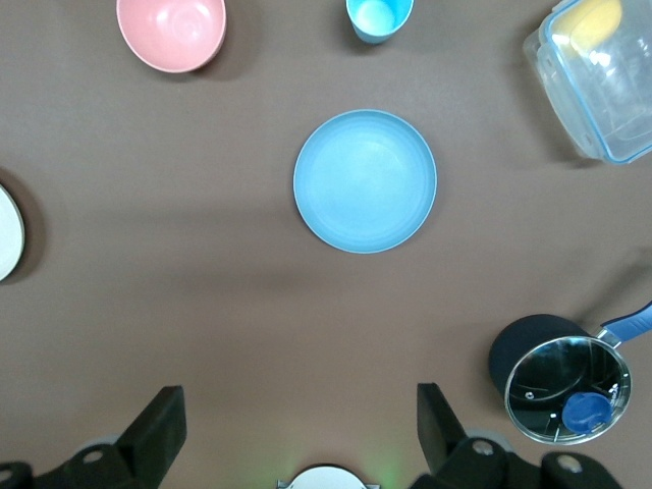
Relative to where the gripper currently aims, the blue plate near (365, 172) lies 68 millimetres right and 118 millimetres up.
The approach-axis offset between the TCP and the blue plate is 424 millimetres.
